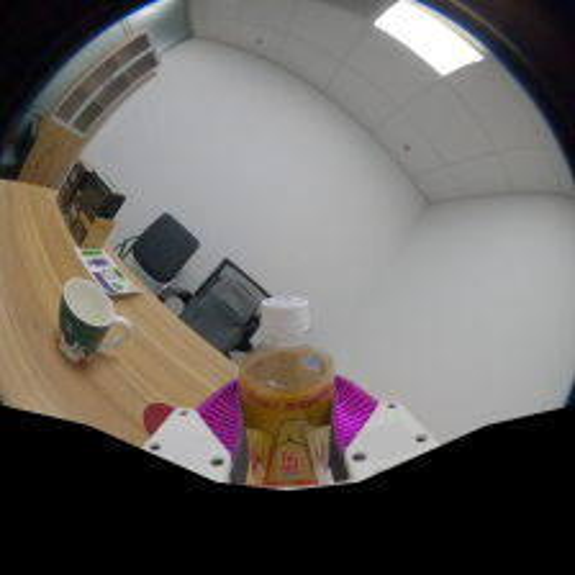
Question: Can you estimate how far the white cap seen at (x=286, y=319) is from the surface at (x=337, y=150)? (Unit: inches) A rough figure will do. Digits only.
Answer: 77

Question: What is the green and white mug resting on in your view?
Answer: The mug is on the wooden table.

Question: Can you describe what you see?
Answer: I see a drink bottle with a white cap between the gripper's purple fingers, with a wooden table holding a mug and other items, dark office chairs, and plain white walls in the room beyond.

